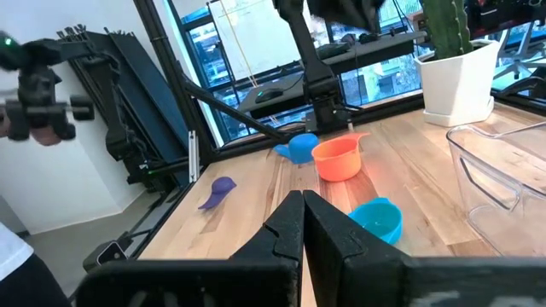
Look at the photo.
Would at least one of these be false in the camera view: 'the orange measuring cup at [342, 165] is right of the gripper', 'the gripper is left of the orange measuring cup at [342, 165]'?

No

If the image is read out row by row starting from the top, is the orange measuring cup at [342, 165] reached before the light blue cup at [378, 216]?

Yes

